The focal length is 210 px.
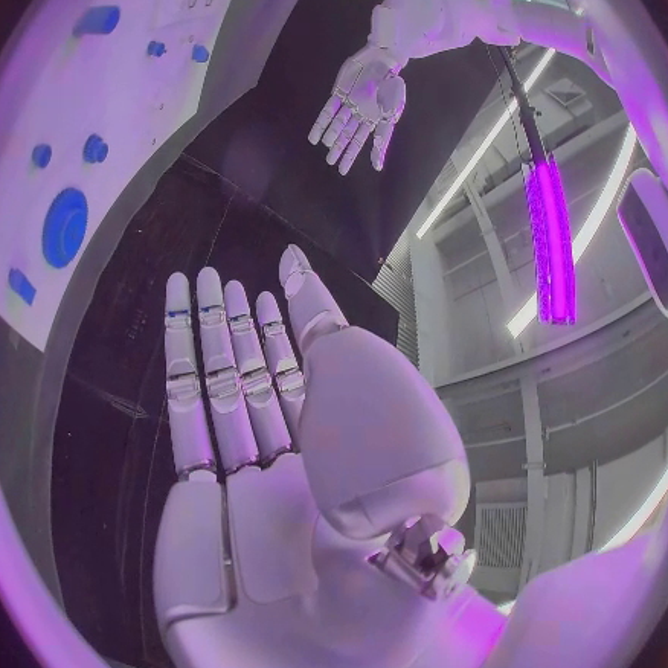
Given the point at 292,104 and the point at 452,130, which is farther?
the point at 452,130

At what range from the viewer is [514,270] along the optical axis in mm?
1840

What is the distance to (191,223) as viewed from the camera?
2.120 feet

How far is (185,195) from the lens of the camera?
0.641 metres

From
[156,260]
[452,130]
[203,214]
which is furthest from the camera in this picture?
[452,130]

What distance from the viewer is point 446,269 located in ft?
8.164

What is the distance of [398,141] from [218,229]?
38.41 inches

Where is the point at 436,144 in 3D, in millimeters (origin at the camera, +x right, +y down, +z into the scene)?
(608, -892, 918)

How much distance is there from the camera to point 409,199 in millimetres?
1132

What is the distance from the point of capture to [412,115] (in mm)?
800

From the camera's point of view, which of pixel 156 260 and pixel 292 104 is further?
pixel 292 104

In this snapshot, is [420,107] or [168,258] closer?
[168,258]

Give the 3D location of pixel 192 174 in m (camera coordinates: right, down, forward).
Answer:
(-0.627, -0.562, 0.674)

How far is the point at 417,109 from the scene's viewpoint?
0.778 m

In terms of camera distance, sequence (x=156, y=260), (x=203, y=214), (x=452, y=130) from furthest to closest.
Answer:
(x=452, y=130)
(x=203, y=214)
(x=156, y=260)

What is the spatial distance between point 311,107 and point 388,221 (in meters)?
0.720

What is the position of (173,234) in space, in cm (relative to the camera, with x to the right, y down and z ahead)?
(-60.5, -29.7, 59.5)

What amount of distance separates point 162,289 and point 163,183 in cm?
38.9

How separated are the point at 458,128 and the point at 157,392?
1798mm

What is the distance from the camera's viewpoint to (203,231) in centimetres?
67.5

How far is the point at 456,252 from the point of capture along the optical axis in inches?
94.09

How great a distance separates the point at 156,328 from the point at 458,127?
1.693 meters

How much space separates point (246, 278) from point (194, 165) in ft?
1.741
